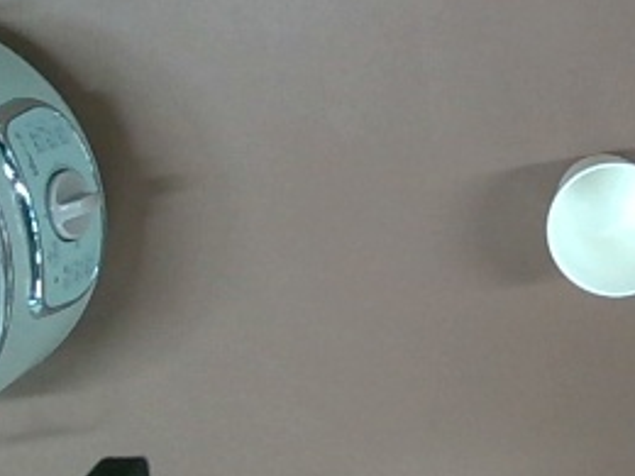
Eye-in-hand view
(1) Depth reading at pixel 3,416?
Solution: Around 70.8 centimeters.
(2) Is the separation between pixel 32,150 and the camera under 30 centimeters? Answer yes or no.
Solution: No.
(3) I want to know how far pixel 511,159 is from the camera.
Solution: Around 59.2 centimeters.
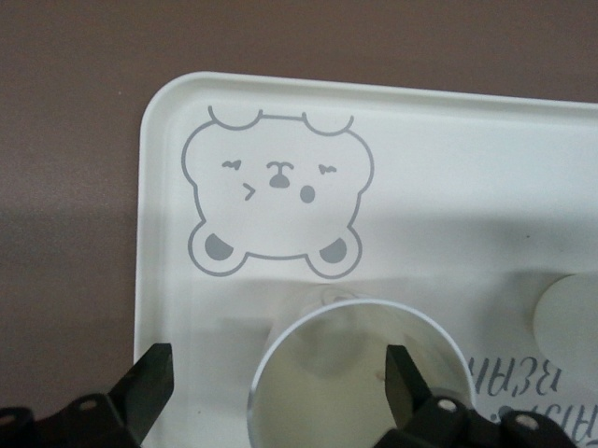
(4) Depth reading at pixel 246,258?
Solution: Around 19.5 centimeters.
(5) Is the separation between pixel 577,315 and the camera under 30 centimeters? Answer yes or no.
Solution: Yes.
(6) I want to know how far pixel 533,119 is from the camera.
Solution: Around 20.9 centimeters.
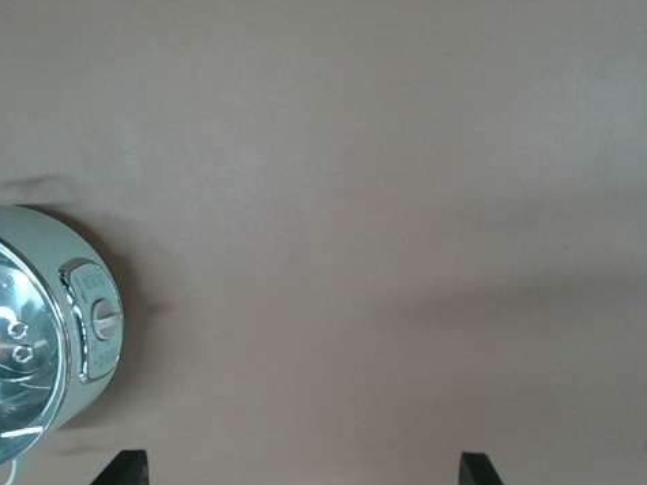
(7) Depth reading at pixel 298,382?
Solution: Around 60.0 centimeters.
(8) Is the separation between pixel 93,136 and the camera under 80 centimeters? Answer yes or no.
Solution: Yes.
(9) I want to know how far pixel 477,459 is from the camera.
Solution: Around 13.8 centimeters.
